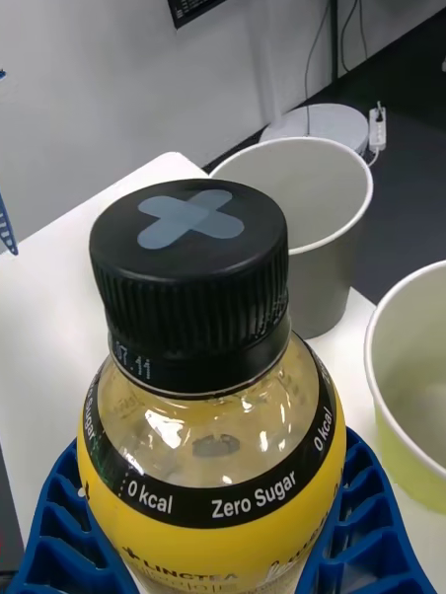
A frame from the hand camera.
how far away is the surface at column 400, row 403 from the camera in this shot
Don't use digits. forty-nine centimetres
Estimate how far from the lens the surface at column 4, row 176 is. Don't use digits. one hundred sixty-two centimetres
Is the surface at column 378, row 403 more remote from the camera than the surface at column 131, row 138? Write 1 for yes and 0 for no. 0
